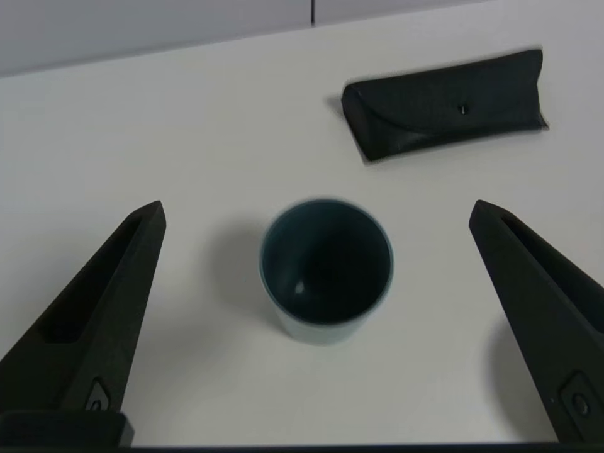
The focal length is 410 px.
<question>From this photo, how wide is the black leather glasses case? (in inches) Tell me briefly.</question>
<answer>Probably around 2.5 inches.</answer>
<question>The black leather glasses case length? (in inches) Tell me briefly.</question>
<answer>My estimate is 6.4 inches.</answer>
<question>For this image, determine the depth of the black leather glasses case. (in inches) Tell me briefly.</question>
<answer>Its depth is about 13.3 inches.</answer>
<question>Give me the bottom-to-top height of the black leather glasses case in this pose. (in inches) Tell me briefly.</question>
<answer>It's 1.6 inches tall.</answer>
